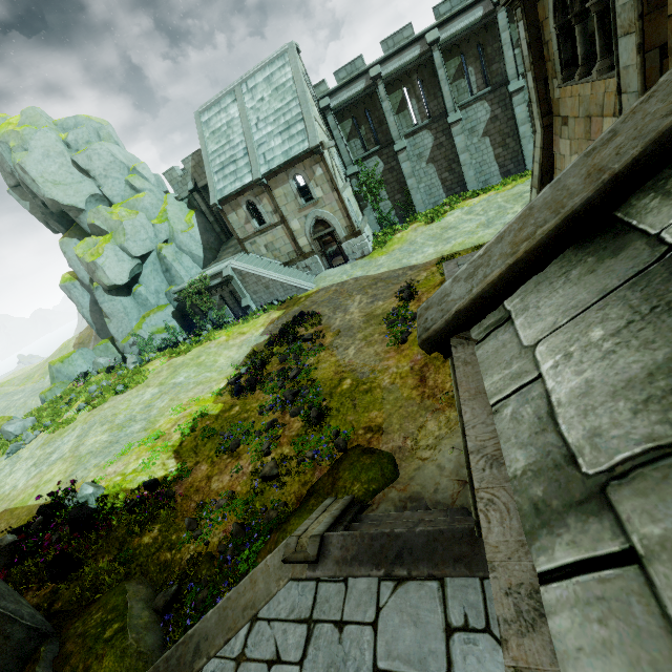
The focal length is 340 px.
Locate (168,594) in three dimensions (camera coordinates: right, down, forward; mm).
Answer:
(-3888, 6009, 7801)

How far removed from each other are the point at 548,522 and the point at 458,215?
74.0 ft

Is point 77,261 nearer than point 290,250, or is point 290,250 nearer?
point 290,250

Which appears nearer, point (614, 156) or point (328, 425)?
point (614, 156)

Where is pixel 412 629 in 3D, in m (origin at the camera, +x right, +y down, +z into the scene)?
(1.01, 3.89, 4.45)

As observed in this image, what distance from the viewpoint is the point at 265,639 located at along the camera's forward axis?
514 centimetres

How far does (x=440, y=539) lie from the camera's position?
17.0 ft

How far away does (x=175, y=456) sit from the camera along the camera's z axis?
11.9 meters

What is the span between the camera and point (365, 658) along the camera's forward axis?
4410 millimetres

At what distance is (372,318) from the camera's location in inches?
596

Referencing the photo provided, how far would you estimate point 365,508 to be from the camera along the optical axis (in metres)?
7.31

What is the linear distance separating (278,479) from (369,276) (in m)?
13.5

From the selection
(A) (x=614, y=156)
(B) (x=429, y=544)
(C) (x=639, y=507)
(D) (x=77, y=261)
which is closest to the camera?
(C) (x=639, y=507)

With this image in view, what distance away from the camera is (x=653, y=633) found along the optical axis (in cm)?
90

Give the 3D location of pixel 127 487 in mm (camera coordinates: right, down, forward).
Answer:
(-6649, 4840, 10719)

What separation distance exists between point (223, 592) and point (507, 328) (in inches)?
335

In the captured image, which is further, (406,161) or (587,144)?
(406,161)

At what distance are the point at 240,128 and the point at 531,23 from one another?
19570 mm

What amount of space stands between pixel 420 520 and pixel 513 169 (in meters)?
24.6

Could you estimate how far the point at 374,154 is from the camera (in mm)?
24344

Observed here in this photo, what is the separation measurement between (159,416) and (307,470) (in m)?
9.52

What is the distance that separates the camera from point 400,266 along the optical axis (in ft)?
62.6

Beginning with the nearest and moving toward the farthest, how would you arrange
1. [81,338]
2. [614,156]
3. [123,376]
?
[614,156] → [123,376] → [81,338]
